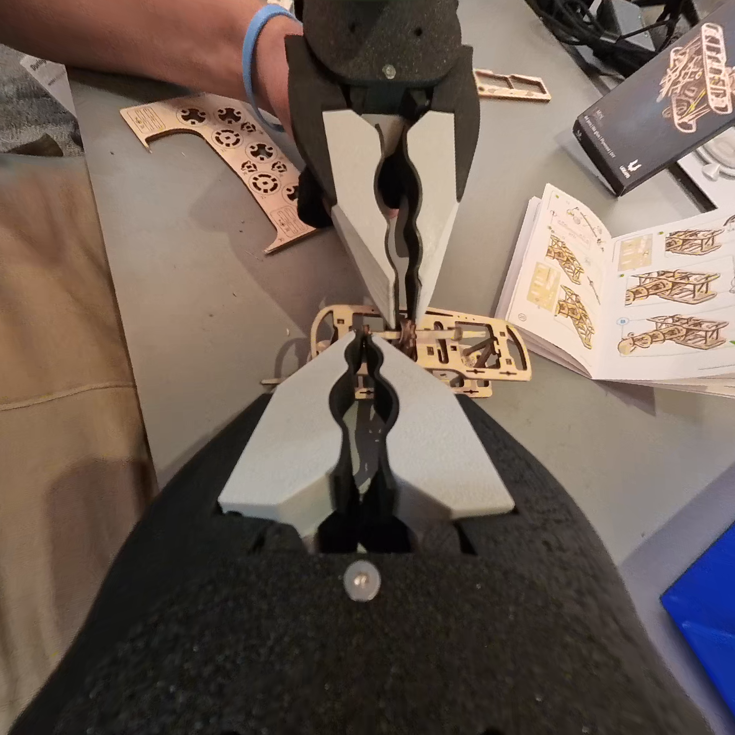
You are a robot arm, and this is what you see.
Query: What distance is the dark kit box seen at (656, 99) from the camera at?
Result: 295 millimetres.
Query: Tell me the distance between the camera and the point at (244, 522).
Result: 62 millimetres.
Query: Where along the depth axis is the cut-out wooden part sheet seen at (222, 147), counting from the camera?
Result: 248 millimetres.
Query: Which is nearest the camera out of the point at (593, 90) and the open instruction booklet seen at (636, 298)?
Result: The open instruction booklet seen at (636, 298).
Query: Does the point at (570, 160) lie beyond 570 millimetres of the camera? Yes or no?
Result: No.
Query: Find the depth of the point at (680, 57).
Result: 284 millimetres.
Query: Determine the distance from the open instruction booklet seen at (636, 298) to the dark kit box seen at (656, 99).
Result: 209 millimetres.
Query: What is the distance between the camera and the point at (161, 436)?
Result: 173 millimetres.
